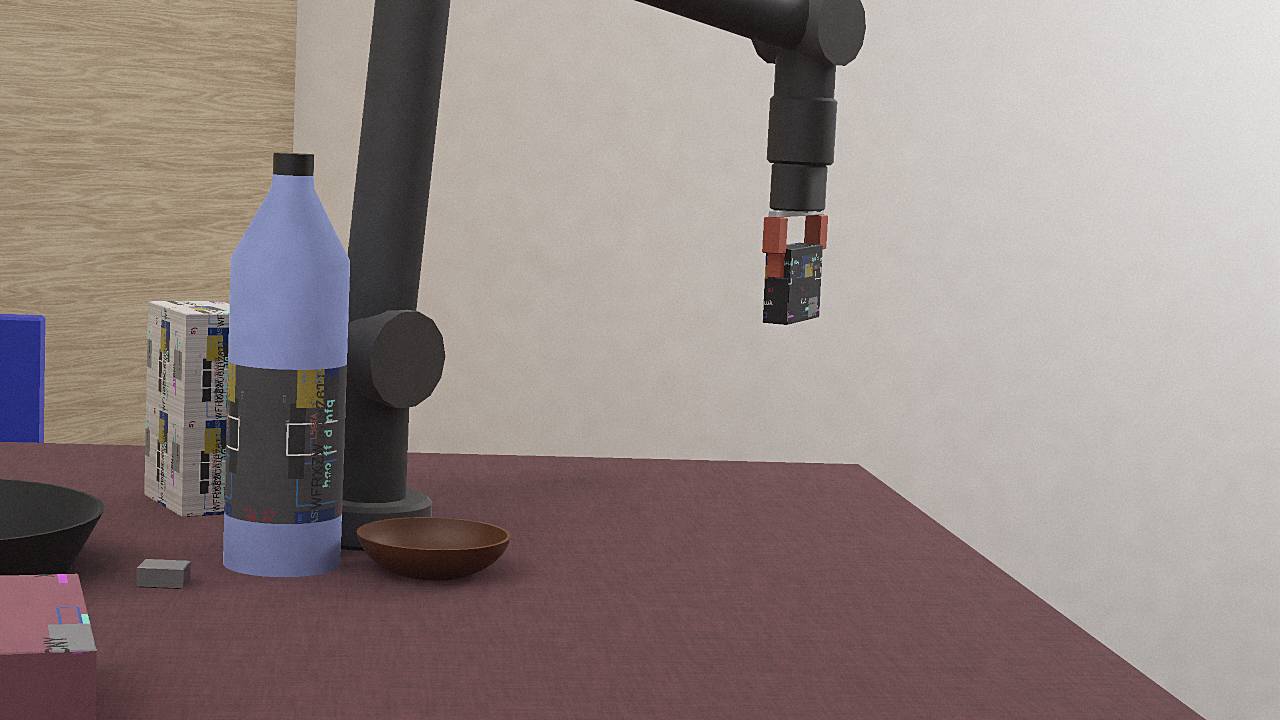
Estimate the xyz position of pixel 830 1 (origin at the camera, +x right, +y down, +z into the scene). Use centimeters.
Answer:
(18.3, -34.5, 190.7)

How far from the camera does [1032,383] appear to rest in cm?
382.1

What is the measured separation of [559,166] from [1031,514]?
53.09 inches

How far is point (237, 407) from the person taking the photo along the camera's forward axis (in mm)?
1463

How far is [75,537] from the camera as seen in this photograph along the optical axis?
1407mm

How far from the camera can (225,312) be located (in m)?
1.66

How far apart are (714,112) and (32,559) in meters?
2.97

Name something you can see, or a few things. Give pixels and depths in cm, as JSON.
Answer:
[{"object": "bowl", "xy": [433, 538], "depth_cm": 155.1}]

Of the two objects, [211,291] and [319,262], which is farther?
[211,291]

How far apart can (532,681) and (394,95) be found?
0.53 metres

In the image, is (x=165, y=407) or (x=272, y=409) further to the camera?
(x=165, y=407)

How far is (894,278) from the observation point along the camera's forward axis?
13.067 feet

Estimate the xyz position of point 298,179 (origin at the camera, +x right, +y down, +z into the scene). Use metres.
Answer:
(-0.252, -0.133, 1.460)

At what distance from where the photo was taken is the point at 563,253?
14.695ft

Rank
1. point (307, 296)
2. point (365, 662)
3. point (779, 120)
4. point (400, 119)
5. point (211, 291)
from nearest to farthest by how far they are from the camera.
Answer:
point (365, 662), point (307, 296), point (400, 119), point (779, 120), point (211, 291)

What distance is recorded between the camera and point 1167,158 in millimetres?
3631

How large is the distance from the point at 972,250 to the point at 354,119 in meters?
1.69

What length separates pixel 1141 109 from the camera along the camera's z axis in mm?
3653
